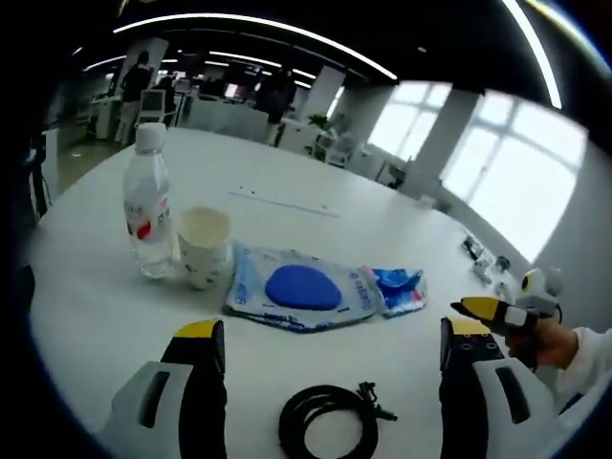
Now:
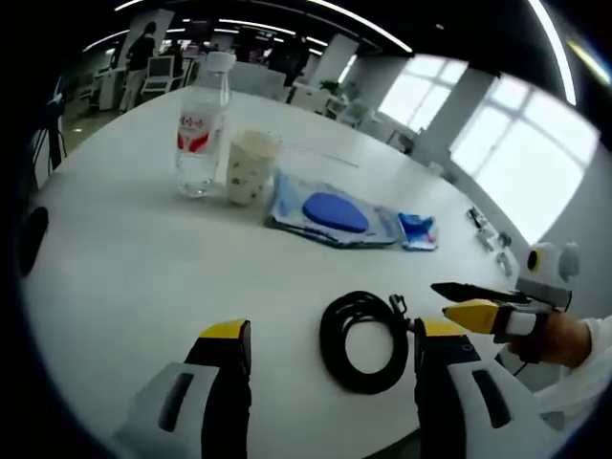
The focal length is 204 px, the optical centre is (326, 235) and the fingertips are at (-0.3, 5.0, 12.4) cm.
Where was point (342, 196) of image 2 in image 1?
[312, 265]
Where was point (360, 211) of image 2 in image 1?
[332, 282]
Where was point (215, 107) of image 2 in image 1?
[152, 192]
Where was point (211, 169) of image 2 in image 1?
[164, 253]
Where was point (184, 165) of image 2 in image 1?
[137, 249]
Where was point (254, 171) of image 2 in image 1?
[201, 262]
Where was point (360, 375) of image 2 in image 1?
out of view
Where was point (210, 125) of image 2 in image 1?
[151, 213]
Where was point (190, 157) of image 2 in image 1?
[140, 243]
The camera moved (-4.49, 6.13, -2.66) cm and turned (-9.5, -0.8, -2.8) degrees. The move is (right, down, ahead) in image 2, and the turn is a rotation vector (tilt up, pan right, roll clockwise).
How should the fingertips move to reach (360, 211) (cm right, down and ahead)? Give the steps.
In image 1: (332, 282)
Lens distortion: small
Without the rotation = (332, 282) rotated by (9.5, 0.8, 2.8) degrees = (333, 248)
Parallax in y = 248 - 211 = 37 px
Pixels from centre = 248 - 235 = 13 px
Depth = (focal length * move down - pixels from centre * move ahead) / parallax = (204 * 6.13 - 13 * (-2.66)) / 37 = (1250.52 - (-34.58)) / 37 = 1285.1 / 37 = 34.7 cm
Right of the camera = (x - centre x) * depth / focal length = (360 - 326) * 34.7 / 204 = 5.8 cm
Down from the camera = (y - centre y) * depth / focal length = (211 - 235) * 34.7 / 204 = -4.1 cm
From the fingertips = (right, down, depth) - fingertips = (5.8, -4.1, 34.7) - (-0.3, 5.0, 12.4) = (6.1, -9.1, 22.3) cm
Would the fingertips close on that exact spot? no
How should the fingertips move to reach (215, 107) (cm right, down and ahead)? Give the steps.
In image 1: (152, 192)
Lens distortion: too large to triangulate
Depth ≈ 15.4 cm
Right of the camera ≈ -11.3 cm
Down from the camera ≈ -13.0 cm
From the fingertips = (right, down, depth) - fingertips = (-11.3, -13.0, 15.4) - (-0.3, 5.0, 12.4) = (-11.0, -18.0, 3.0) cm
Would the fingertips close on that exact spot? no
